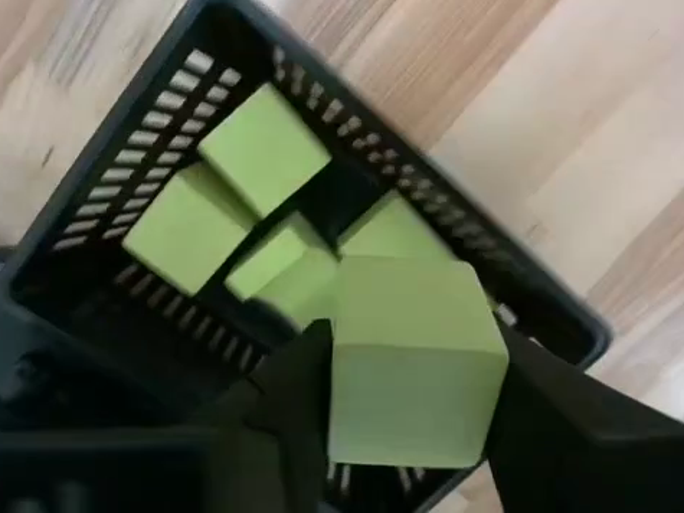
Operator: For my lab report, what is the width of the green block near (421, 353)?
a: 1 in
b: 2 in
Robot: a: 1 in
Operator: distance camera the green block near (421, 353)
a: 6 in
b: 1 in
c: 3 in
d: 13 in
Robot: c: 3 in
Operator: Report the point-to-point distance between the green block near (421, 353) and the black bin near (177, 345).
a: 2 in
b: 6 in
c: 5 in
d: 3 in
Robot: c: 5 in
